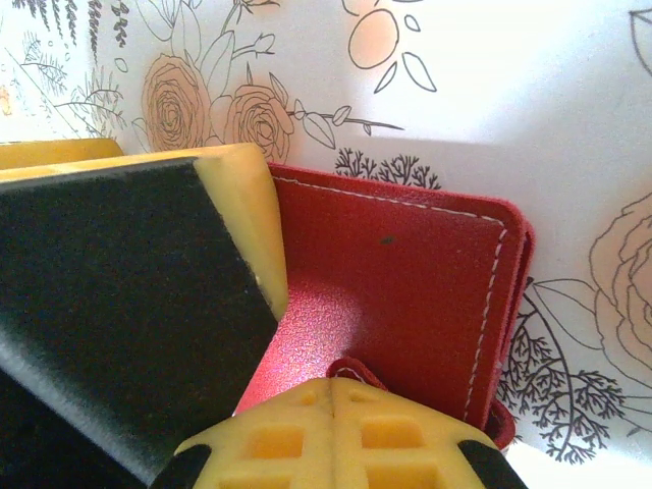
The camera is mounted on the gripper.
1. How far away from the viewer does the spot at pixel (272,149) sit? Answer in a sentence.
Relative to the camera, the spot at pixel (272,149) sits at a depth of 111 mm.
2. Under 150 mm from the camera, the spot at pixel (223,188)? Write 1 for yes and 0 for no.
1
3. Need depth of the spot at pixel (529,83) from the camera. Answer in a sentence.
Measured from the camera, the spot at pixel (529,83) is 69 mm away.
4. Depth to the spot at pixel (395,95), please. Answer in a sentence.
Seen from the camera, the spot at pixel (395,95) lies at a depth of 85 mm.
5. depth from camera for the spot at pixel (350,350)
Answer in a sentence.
The camera sees the spot at pixel (350,350) at a depth of 97 mm.
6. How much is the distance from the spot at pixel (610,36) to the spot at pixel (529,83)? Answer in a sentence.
The direct distance between the spot at pixel (610,36) and the spot at pixel (529,83) works out to 13 mm.
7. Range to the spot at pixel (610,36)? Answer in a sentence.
Seen from the camera, the spot at pixel (610,36) lies at a depth of 61 mm.
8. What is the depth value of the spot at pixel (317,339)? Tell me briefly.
The depth of the spot at pixel (317,339) is 103 mm.
